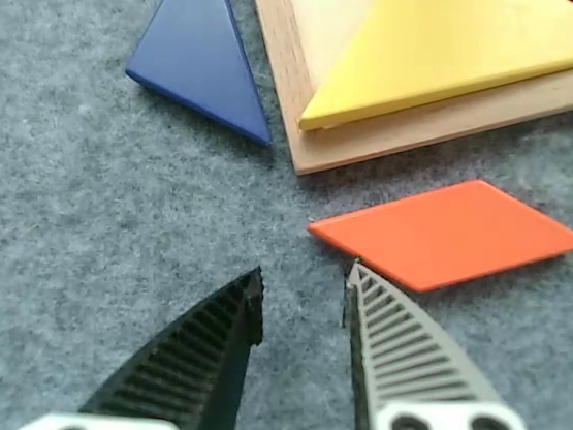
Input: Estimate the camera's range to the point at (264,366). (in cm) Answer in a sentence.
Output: The estimated depth of the point at (264,366) from the camera is 13.2 cm.
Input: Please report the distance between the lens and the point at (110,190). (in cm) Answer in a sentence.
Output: Measured from the camera, the point at (110,190) is 13.7 cm away.
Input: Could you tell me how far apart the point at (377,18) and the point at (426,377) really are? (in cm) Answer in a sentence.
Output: The direct distance between the point at (377,18) and the point at (426,377) works out to 9.3 cm.
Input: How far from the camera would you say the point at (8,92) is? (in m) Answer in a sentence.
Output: Looking through the camera, the point at (8,92) is about 0.140 m away.
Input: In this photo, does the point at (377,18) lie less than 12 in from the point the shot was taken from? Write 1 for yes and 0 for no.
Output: 1
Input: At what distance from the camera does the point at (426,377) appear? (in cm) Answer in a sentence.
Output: In this image, the depth of the point at (426,377) is roughly 8.4 cm.
